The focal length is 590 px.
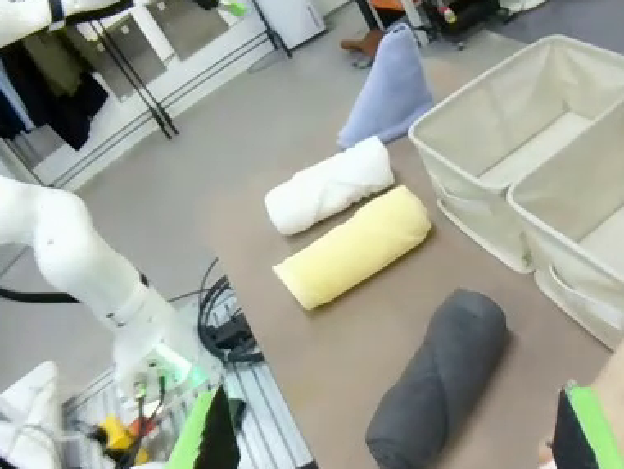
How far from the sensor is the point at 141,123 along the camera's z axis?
4.29 m

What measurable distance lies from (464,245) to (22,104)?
146.81 inches

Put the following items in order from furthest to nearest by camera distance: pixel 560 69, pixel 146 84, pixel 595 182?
pixel 146 84 → pixel 560 69 → pixel 595 182

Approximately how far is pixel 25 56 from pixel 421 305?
3.78 m

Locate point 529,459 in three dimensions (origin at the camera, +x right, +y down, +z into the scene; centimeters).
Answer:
(20.9, 22.2, 52.7)

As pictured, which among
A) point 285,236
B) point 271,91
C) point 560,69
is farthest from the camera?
point 271,91

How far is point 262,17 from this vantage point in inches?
162.04

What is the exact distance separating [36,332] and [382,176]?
2.76 meters

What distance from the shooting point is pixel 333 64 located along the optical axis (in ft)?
12.32

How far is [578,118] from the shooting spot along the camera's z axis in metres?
0.84

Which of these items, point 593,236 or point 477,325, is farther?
point 593,236

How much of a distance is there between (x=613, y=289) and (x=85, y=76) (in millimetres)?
4098

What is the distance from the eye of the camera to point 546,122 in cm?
85.6

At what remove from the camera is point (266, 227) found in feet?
3.45

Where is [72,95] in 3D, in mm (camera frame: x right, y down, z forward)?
(-1692, -958, 3889)

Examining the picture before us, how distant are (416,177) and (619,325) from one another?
48.8 centimetres

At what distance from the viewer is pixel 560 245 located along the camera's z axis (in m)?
0.53

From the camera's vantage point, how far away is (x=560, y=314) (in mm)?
626

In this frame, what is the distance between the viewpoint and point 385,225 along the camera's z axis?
78.9 cm

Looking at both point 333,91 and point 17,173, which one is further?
point 17,173

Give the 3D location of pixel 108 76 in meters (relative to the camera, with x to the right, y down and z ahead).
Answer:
(-1.483, -1.128, 4.046)

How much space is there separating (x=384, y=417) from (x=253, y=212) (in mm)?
622

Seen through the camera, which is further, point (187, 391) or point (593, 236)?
point (187, 391)
